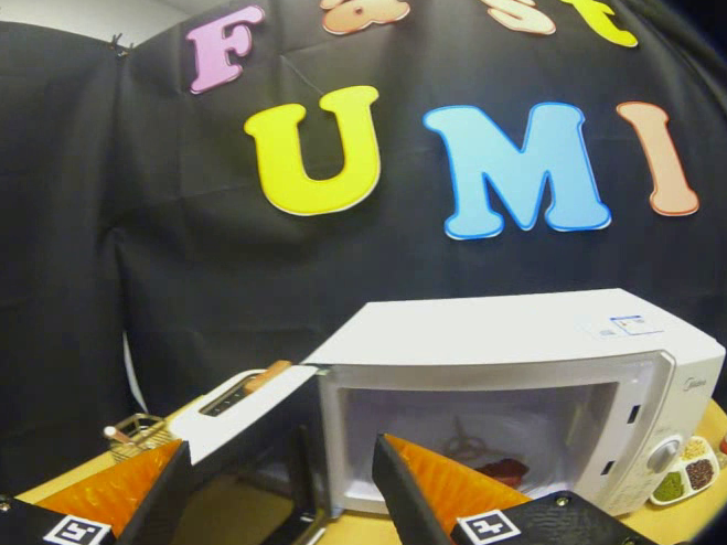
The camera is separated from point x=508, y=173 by 63.3 centimeters.
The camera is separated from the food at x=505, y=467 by 32.8 centimeters.
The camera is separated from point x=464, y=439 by 39.2 centimeters.
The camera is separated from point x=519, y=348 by 26.6 centimeters.
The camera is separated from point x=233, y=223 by 77.6 centimeters.
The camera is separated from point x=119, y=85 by 79.8 centimeters.
